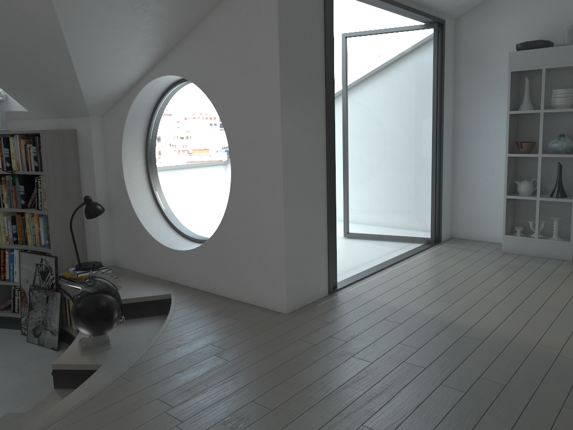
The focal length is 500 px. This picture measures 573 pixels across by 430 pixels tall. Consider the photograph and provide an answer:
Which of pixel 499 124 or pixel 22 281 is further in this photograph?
pixel 499 124

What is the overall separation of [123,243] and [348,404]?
10.3 ft

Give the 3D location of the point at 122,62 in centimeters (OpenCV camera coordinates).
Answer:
(-130, -108, 392)

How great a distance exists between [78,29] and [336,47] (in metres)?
16.5

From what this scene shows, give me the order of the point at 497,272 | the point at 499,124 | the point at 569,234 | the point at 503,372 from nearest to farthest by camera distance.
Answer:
the point at 503,372, the point at 497,272, the point at 499,124, the point at 569,234

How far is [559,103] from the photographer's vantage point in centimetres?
2363

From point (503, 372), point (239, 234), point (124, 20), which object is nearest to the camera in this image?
point (503, 372)

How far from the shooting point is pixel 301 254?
11.9 ft

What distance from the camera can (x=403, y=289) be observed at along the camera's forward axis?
4.01 meters

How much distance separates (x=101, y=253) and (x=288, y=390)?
3.01 meters

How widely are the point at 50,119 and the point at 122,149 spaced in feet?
3.43

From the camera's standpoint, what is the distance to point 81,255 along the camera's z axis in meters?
4.99

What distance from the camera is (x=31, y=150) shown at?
4.81 m

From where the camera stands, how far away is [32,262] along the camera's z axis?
4.89 metres

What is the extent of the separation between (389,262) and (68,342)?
10.4 ft

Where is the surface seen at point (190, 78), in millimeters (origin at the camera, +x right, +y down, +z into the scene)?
(-751, -954, 3881)

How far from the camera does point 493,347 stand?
2910 mm

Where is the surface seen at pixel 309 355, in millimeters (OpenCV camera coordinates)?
(135, 902, 2875)

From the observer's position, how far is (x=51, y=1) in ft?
9.70

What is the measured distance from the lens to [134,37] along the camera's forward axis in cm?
363

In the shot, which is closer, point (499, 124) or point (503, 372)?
point (503, 372)

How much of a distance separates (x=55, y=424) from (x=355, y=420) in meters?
1.36

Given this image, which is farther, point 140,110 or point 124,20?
point 140,110
